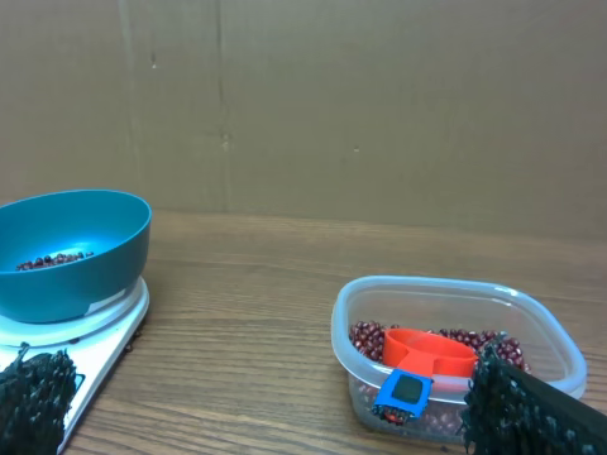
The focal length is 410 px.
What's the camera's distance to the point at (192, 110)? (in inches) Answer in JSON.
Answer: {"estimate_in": 23.0}
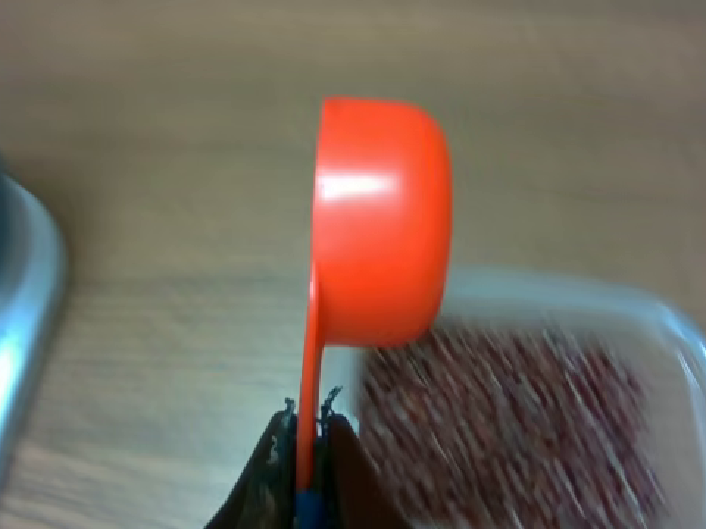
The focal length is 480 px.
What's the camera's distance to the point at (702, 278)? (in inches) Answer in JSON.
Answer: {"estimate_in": 11.5}
